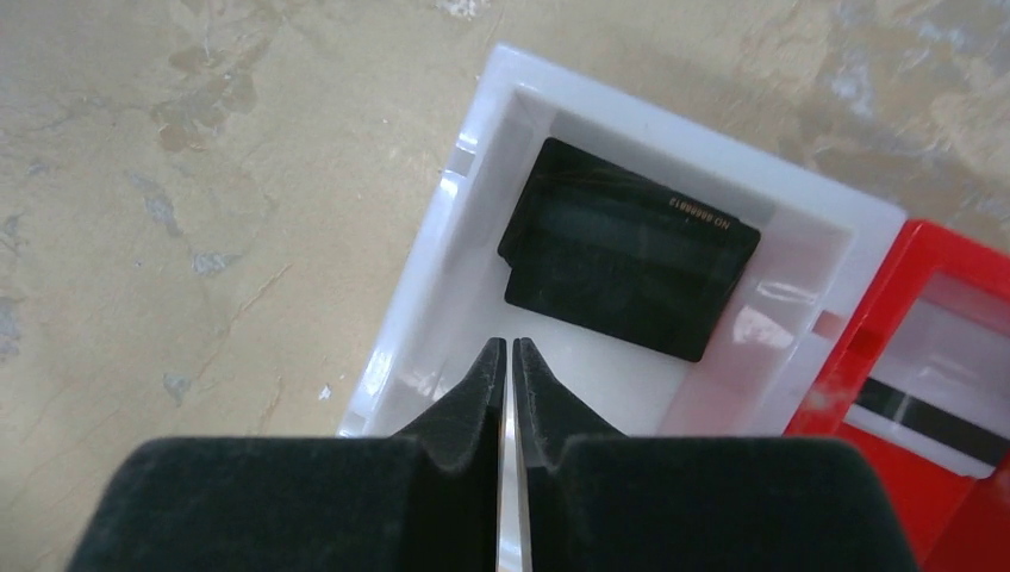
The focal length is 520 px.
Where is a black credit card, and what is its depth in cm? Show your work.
Position in the image: (628, 266)
Edge pixels: (514, 212), (726, 304)
Size in the image = sqrt((726 - 514)^2 + (304 - 212)^2) = 231 px
Physical size: about 9.4 cm
Depth = focal length * physical size / size in the image = 520 * 9.4 / 231 = 21.2 cm
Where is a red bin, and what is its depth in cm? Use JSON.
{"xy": [953, 524], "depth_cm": 21.0}
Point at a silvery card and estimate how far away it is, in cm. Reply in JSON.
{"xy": [941, 393], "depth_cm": 20.9}
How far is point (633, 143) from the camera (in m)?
0.145
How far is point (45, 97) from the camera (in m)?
0.259
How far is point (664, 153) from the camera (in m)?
0.141
